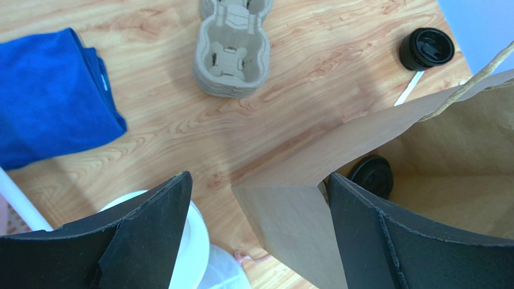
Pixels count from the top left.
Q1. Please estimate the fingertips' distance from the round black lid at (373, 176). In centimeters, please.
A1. 27.6 cm

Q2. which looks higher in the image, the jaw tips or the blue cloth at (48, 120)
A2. the blue cloth at (48, 120)

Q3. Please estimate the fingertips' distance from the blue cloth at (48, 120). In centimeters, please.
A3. 34.3 cm

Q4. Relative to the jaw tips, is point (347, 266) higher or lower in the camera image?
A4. lower

